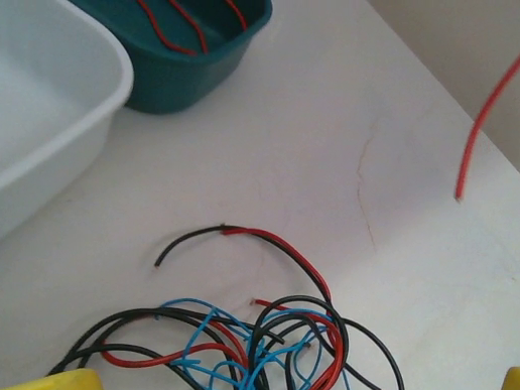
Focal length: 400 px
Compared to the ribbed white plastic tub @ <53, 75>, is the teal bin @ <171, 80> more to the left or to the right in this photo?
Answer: right
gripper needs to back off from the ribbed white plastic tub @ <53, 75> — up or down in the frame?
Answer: down
